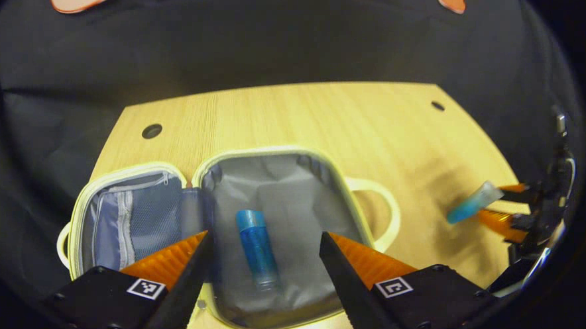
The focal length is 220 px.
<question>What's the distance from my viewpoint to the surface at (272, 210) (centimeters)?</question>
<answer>34.0cm</answer>
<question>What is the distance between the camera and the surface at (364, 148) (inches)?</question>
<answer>17.8in</answer>
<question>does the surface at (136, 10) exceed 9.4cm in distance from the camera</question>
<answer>Yes</answer>
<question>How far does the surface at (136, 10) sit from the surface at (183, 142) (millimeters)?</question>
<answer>366mm</answer>
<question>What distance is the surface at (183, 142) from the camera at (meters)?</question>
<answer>0.430m</answer>
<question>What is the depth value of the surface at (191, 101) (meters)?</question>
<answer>0.521m</answer>
